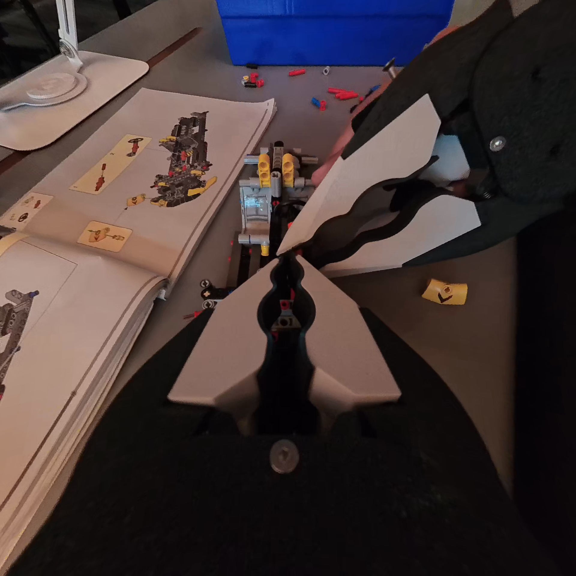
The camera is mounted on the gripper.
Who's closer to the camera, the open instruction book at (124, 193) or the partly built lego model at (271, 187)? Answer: the partly built lego model
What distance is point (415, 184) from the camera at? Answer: 0.139m
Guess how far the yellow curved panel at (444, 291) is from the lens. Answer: 0.171m
